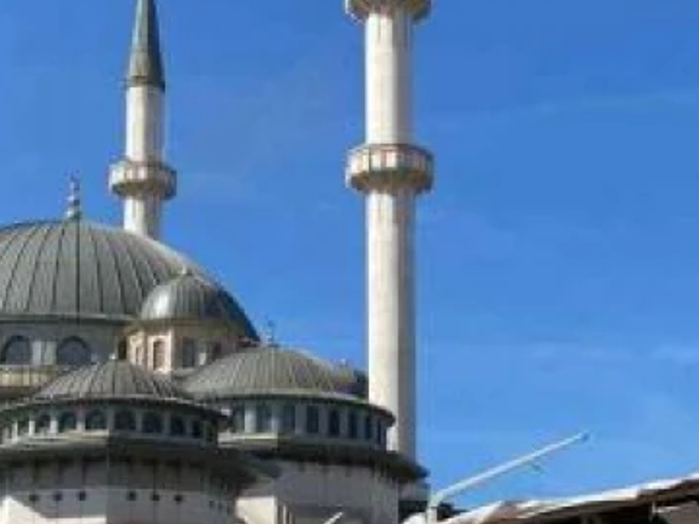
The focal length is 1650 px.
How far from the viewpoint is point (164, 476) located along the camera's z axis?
4292cm

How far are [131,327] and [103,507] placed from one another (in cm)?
1496

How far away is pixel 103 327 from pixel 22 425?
499 inches

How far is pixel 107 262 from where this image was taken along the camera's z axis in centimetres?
5965

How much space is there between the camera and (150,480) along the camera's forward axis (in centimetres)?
4263

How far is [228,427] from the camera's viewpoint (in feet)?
164

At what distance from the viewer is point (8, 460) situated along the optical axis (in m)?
43.3

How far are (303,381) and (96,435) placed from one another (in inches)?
409

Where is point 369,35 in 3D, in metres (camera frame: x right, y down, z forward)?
(0.60, -6.14, 45.94)

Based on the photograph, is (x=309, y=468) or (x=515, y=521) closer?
(x=515, y=521)

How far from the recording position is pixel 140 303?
5868 cm

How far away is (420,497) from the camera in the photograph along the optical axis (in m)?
55.9

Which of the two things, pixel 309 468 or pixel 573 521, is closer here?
pixel 573 521

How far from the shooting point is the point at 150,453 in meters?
42.5

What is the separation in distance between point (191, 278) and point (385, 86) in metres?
14.2

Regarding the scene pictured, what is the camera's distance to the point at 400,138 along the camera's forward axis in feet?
148

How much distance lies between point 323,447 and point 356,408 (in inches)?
72.4

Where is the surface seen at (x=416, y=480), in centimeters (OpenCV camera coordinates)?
(213, 698, 5264)

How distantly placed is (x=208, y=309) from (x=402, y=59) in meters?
14.0

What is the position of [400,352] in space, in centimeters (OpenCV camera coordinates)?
(150, 261, 4793)
